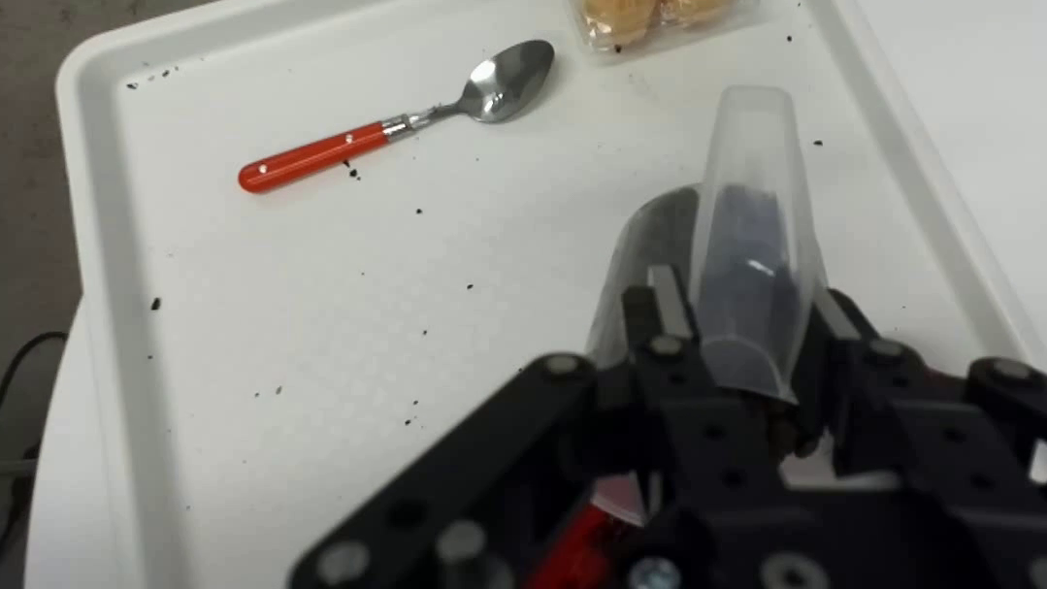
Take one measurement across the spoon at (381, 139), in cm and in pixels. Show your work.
Physical span ≈ 17.6 cm
Edge pixels: (271, 189), (551, 64)
Span in the image = √((551 - 271)² + (189 - 64)²) = 307 px
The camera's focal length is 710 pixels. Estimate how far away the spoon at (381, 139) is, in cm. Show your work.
Distance = focal length × physical span / span in the image = 710 × 17.6 / 307 = 40.7 cm
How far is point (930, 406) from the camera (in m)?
0.105
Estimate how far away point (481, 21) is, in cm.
44.0
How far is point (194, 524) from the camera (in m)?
0.359
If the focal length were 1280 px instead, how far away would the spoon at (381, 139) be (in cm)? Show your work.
Distance = focal length × physical span / span in the image = 1280 × 17.6 / 307 = 73.4 cm
